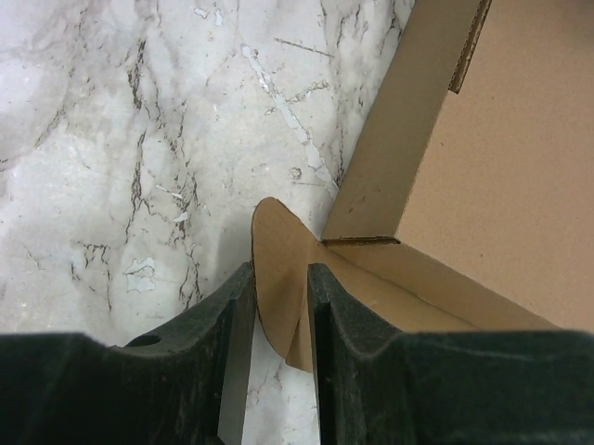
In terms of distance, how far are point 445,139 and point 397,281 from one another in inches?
2.78

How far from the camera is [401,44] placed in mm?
200

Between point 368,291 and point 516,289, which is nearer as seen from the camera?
point 516,289

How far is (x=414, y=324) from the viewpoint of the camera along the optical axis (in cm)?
18.0

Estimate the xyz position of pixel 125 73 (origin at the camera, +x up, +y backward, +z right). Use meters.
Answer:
(0.064, -0.154, -0.074)

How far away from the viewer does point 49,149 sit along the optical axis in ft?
0.468

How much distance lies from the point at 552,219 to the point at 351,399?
0.137 m

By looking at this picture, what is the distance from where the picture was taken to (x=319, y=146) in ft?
0.604

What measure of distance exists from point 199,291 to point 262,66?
11.0 cm

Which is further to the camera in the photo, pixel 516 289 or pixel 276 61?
pixel 276 61

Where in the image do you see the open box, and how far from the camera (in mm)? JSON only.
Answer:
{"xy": [501, 185], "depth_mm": 140}

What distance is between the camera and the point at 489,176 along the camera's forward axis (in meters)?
0.138

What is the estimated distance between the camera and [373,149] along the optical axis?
6.67 inches

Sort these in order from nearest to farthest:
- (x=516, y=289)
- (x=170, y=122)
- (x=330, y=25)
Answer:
(x=516, y=289), (x=170, y=122), (x=330, y=25)

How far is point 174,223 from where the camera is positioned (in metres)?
0.158

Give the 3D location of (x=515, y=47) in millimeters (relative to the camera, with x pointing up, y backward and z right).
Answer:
(72, -147, 88)

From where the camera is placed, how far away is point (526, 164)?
0.145 metres
